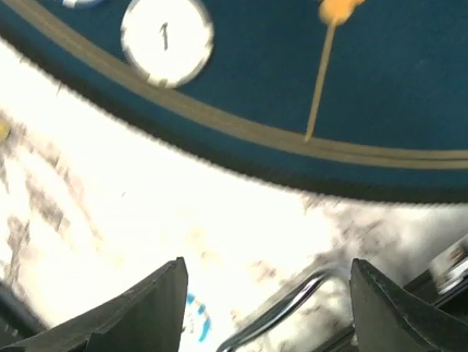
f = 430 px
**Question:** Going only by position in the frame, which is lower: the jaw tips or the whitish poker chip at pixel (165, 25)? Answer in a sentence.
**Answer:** The jaw tips are lower in the frame.

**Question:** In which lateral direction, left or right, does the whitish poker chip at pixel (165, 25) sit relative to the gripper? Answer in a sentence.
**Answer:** Relative to my fingers, the whitish poker chip at pixel (165, 25) is on my left.

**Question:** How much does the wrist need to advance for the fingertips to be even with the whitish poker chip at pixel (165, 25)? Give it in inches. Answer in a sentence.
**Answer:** The forward distance from the fingertips along the tool axis to the whitish poker chip at pixel (165, 25) is 3.9 in.

